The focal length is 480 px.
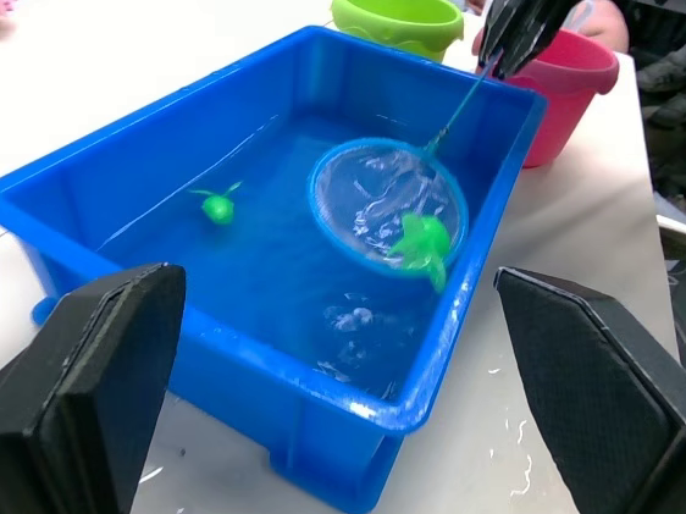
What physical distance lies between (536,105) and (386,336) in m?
0.18

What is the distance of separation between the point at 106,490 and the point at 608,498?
0.07 meters

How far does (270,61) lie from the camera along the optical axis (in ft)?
1.09

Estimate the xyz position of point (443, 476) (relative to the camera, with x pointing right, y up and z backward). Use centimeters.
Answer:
(4.3, -9.5, -20.8)

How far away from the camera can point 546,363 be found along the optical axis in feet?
0.26

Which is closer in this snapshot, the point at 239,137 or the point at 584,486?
the point at 584,486

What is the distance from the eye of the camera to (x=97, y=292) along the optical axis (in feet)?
0.24

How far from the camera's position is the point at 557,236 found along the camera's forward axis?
35.6 cm

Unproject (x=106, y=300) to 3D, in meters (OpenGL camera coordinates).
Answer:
(-0.035, -0.007, -0.071)

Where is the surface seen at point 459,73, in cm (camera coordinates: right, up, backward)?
(8.5, 13.3, -34.7)

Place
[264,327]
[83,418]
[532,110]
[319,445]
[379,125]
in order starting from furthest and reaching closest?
1. [379,125]
2. [532,110]
3. [264,327]
4. [319,445]
5. [83,418]

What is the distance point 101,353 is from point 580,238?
0.37 metres

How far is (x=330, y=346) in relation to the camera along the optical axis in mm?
236

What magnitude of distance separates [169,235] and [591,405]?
0.24m

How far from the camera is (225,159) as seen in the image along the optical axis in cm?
32.2

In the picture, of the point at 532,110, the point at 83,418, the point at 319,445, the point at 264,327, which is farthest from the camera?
the point at 532,110

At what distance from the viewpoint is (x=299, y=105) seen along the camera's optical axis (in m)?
0.40

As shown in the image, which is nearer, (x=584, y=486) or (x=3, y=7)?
(x=584, y=486)

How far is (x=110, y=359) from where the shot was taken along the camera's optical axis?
6.1 centimetres

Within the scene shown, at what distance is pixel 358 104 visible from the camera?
397 mm

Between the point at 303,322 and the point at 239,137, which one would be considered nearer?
the point at 303,322

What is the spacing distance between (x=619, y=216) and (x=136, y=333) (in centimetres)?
41.1

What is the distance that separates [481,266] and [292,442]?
10.4 centimetres
